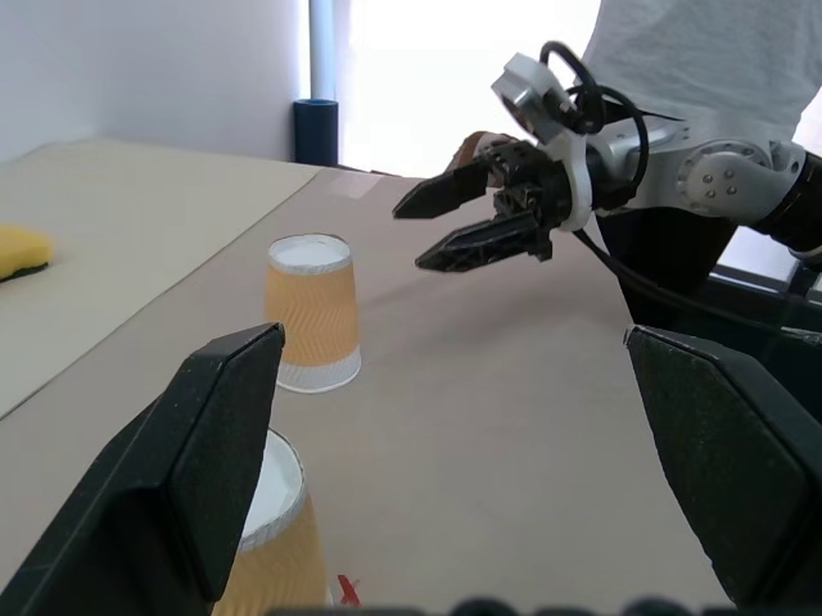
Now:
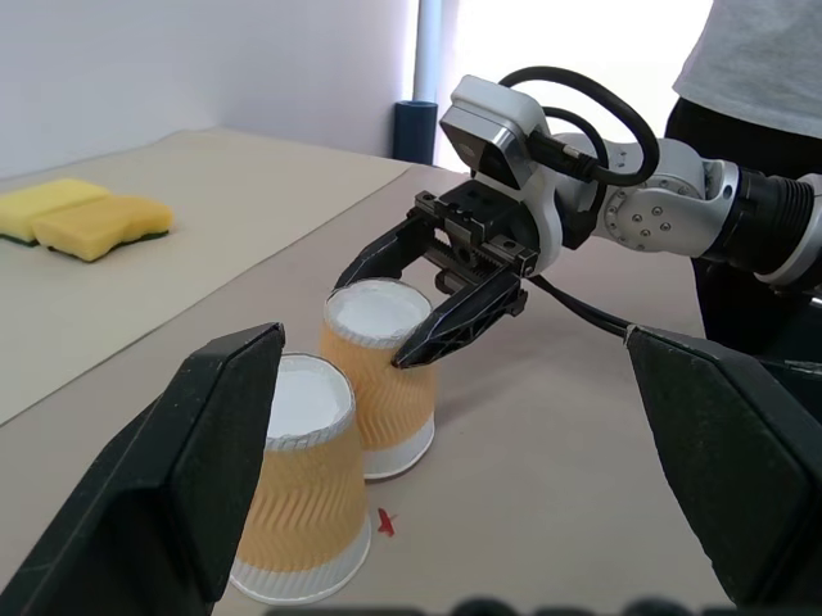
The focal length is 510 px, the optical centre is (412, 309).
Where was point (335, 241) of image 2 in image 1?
[249, 260]
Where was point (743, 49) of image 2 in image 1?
[631, 42]
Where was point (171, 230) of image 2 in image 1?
[50, 262]
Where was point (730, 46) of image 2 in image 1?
[620, 40]
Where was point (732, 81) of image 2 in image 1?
[625, 73]
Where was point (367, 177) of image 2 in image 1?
[276, 185]
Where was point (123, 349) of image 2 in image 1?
out of view
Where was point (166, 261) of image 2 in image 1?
[47, 300]
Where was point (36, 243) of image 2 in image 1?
out of view
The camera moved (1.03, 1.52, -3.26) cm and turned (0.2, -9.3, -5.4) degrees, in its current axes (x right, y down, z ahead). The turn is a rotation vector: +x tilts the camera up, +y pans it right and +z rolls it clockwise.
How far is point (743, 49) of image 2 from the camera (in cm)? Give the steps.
Match in image 1: (631, 42)
Lens distortion: small
Without the rotation = (631, 42) rotated by (-0.2, 9.3, 5.4) degrees = (764, 47)
Disparity in x = 764 - 743 = 21 px
Pixels from centre = 764 - 412 = 352 px
Depth = (focal length × move right - pixels from centre × move ahead) / disparity = (510 × 1.03 - 352 × (-3.26)) / 21 = (525.3 - (-1147.52)) / 21 = 1672.82 / 21 = 79.7 cm
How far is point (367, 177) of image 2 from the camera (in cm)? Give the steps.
Match in image 1: (276, 185)
Lens distortion: small
Without the rotation = (276, 185) rotated by (-0.2, 9.3, 5.4) degrees = (373, 182)
Disparity in x = 373 - 367 = 6 px, too small to triangulate
Depth by eye ≈ 73.8 cm
